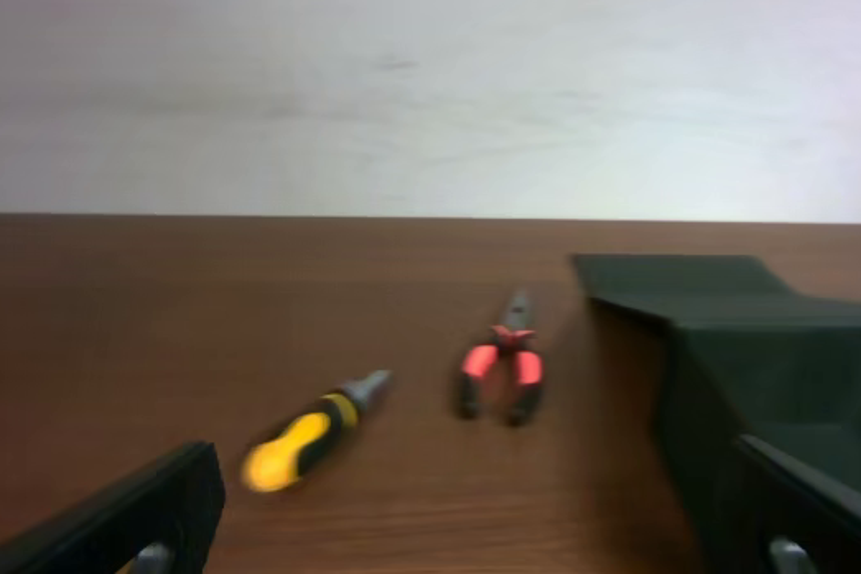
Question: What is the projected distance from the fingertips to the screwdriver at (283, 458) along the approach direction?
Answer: 134 mm along the approach axis.

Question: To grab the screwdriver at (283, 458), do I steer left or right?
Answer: For the screwdriver at (283, 458), it's left.

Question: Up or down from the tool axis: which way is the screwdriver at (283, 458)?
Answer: It's down in the gripper's frame.

